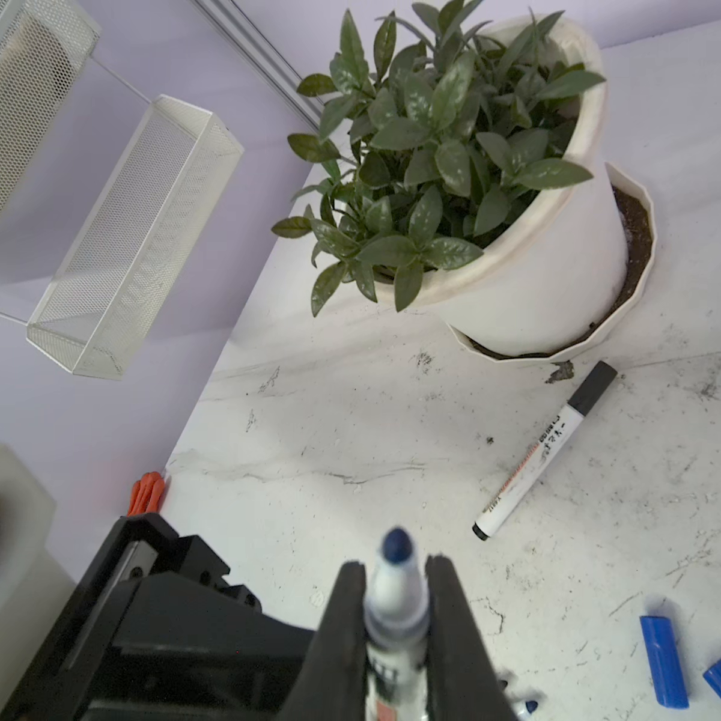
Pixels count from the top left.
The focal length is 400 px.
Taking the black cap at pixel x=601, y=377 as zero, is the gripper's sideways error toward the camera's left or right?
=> left
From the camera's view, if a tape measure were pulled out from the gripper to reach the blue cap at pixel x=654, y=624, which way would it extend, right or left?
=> right
